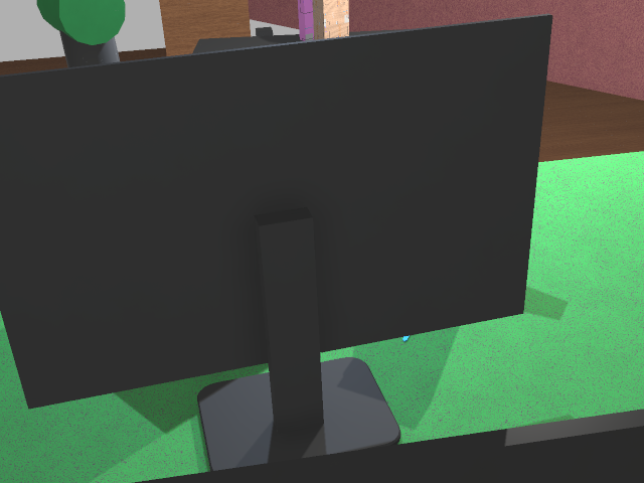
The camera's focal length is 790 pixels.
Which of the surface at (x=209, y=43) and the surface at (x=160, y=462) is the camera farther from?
the surface at (x=209, y=43)
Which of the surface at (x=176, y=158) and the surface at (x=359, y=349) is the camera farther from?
the surface at (x=359, y=349)
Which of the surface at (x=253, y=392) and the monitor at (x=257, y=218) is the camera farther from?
the surface at (x=253, y=392)
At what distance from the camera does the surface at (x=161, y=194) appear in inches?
30.0 inches
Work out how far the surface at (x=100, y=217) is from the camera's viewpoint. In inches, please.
29.8 inches
